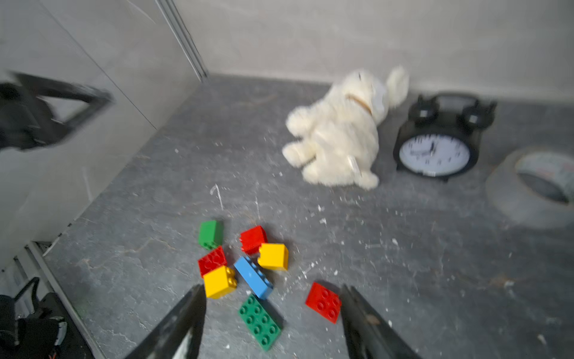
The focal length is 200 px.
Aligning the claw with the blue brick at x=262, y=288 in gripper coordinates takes 0.9 in left and 7.0 in down.
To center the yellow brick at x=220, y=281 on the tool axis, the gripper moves 3.6 in left and 7.4 in down.
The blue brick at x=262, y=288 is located 8.9 in from the end effector's fingertips.
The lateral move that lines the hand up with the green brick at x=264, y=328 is 0.7 in left.
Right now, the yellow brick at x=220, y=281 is 10.2 in from the gripper tips.
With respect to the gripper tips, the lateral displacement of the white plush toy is 3.4 in right.
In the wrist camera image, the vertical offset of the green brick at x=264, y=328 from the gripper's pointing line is 8.3 in down.
